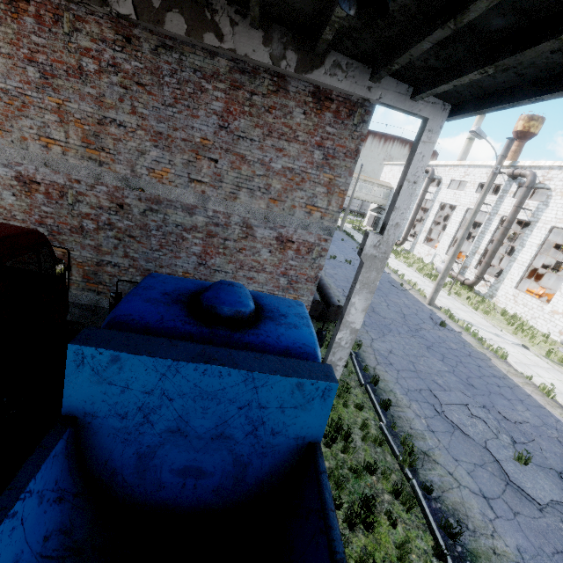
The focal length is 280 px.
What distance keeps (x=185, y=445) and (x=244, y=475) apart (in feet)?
2.66

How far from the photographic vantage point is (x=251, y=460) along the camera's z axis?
10.7ft

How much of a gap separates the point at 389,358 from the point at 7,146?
13.2 m

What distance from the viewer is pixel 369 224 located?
5003 centimetres

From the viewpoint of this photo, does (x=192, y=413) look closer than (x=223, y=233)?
Yes

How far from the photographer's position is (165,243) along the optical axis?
24.9 ft

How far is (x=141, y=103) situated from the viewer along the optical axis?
20.8ft

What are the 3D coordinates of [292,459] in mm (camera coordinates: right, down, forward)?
(131, 2115, 3342)

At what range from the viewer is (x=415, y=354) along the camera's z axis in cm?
1220

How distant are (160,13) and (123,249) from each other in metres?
5.14

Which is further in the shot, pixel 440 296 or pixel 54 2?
pixel 440 296

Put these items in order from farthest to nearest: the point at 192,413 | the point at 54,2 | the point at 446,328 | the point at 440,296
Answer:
the point at 440,296
the point at 446,328
the point at 54,2
the point at 192,413

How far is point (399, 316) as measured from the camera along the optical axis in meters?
15.8

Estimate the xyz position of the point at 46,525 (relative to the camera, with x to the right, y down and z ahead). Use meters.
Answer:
(-2.10, 2.18, 2.51)

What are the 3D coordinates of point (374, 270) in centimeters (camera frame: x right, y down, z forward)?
(249, -30, 757)

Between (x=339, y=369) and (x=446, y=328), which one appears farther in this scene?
(x=446, y=328)

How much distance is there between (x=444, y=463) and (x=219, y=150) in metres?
9.72

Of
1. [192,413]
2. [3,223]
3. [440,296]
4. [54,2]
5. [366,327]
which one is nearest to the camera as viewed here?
[192,413]

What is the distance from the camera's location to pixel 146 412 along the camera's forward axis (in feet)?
9.77

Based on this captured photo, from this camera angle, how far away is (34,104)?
619 centimetres

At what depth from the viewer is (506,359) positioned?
45.6ft

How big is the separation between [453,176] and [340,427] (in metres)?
34.2

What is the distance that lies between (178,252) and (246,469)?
5.87 meters
